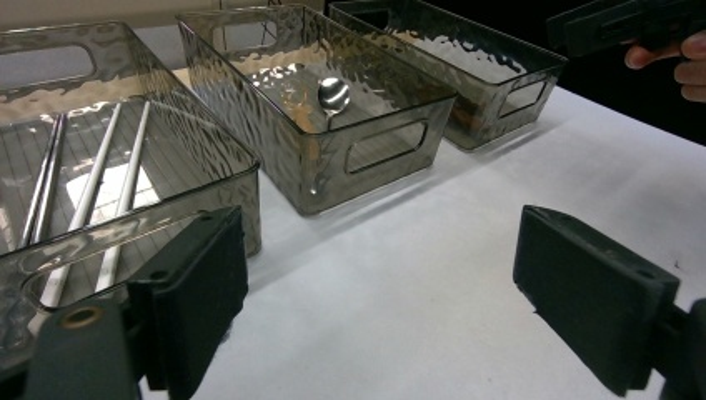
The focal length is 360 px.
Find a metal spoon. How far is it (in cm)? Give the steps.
Location: (333, 95)
Opposite edges: (320, 103), (347, 103)
Size in pixels = 347 - 320 = 27 px
Real size ≈ 2.9 cm
Depth = focal length · real size / size in pixels = 360 · 2.9 / 27 = 38.7 cm
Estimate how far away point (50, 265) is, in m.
0.156
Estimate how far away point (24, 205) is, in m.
0.256
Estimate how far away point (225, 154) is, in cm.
24.2
